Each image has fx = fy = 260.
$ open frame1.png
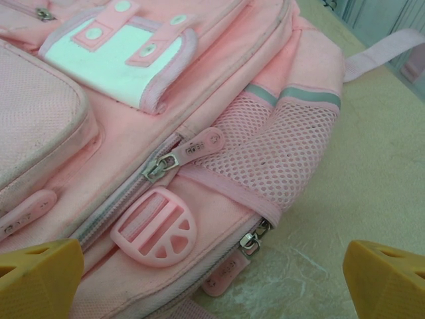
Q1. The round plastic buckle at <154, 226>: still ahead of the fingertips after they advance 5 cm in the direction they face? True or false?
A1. False.

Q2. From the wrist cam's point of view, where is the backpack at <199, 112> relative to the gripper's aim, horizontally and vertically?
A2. 1.0 cm left and 3.0 cm up.

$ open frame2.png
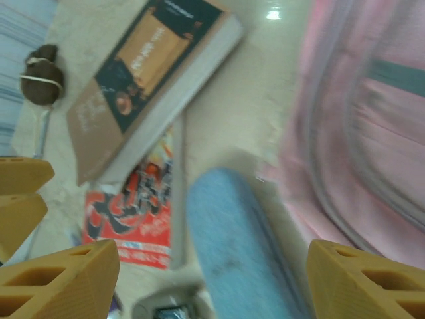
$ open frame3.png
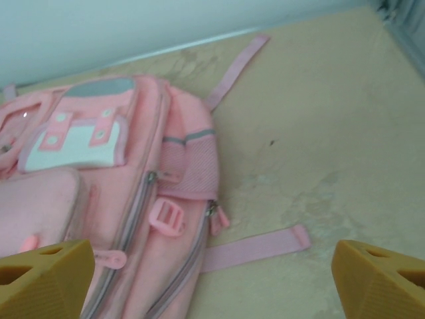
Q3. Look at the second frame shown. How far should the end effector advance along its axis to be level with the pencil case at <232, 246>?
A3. 6.6 cm.

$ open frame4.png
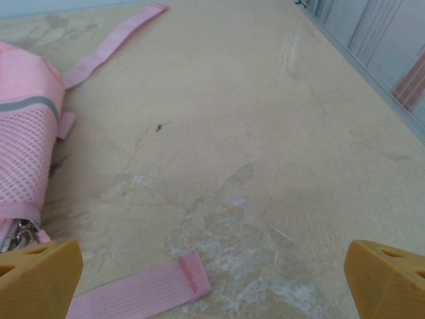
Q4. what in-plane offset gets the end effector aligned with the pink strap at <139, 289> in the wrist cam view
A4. 4.7 cm left and 7.0 cm down.

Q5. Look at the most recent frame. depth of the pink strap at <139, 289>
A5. 16.0 cm.

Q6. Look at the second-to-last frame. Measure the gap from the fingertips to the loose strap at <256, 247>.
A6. 21.6 cm.

